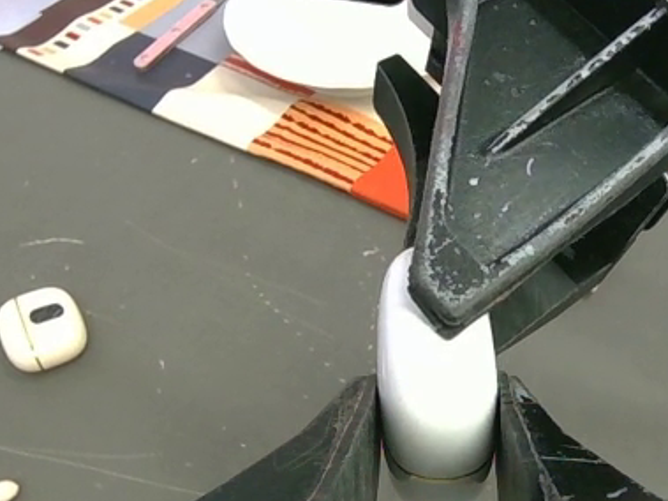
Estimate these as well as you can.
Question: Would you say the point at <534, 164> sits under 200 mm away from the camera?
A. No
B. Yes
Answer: B

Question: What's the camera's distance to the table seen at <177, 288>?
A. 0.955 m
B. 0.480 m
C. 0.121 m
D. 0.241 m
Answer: B

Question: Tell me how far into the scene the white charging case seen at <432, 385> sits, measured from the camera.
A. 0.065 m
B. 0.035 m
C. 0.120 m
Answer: C

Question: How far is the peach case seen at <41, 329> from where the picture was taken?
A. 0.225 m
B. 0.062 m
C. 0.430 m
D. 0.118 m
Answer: C

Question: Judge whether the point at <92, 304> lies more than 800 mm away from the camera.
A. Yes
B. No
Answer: B

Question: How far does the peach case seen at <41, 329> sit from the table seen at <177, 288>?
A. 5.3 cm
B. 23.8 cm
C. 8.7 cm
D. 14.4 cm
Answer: C

